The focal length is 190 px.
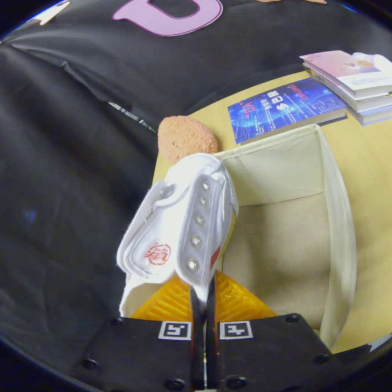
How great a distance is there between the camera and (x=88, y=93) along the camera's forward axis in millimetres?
557

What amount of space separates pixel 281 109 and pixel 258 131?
0.087 m

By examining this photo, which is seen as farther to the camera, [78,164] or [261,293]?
[78,164]

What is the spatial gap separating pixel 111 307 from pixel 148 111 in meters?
0.882

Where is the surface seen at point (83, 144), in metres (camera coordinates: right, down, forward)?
(-0.391, -0.203, 0.553)

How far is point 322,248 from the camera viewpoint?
9.00 inches

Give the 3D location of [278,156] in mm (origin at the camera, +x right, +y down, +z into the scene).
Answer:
(93, -52, 195)

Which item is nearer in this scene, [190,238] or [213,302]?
[213,302]

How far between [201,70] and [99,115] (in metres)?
0.427

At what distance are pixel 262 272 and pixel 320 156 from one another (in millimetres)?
223

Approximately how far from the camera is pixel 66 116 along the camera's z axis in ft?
1.637

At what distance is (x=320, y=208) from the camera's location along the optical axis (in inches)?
9.92

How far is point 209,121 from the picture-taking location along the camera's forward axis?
55.1 cm

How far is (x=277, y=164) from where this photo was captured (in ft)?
0.686

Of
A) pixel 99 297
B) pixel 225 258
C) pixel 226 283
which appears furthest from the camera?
pixel 99 297

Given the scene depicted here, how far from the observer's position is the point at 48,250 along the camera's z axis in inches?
16.09

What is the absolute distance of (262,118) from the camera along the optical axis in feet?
1.227
